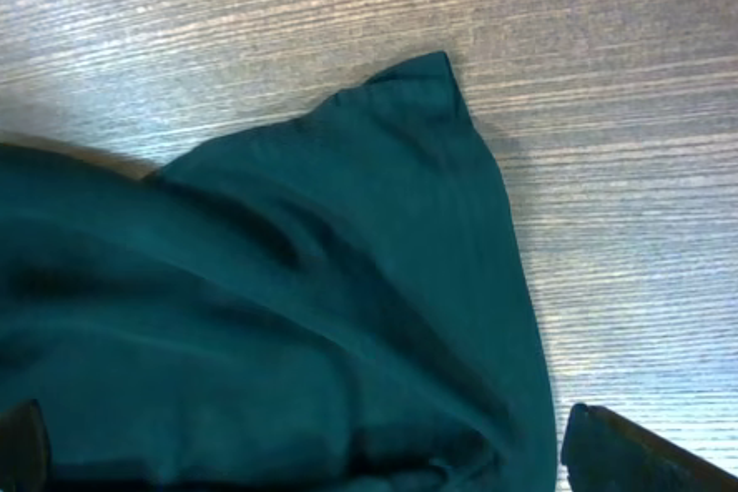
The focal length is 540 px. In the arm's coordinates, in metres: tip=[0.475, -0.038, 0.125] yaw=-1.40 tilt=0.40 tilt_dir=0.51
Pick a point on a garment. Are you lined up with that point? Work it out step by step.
Garment: at (250, 309)
Going straight down, the gripper lands at: (362, 298)
Offset right in the picture ~ -0.049 m
Offset up in the picture ~ -0.008 m
Picture right, in the arm's axes = (cos(yaw), sin(yaw)) = (cos(-1.40), sin(-1.40)) = (0.170, -0.985)
Picture up, in the arm's axes = (-sin(yaw), cos(yaw)) = (0.985, 0.170)
Move = offset right * picture right + offset up * picture up = -0.049 * (0.170, -0.985) + (-0.008) * (0.985, 0.170) = (-0.016, 0.047) m
New position = tip + move = (0.475, -0.038) + (-0.016, 0.047) = (0.459, 0.009) m
Length of the move = sqrt((-0.016)**2 + 0.047**2) = 0.050 m
Lined up (within 0.02 m)? 0.050 >= 0.02, so no
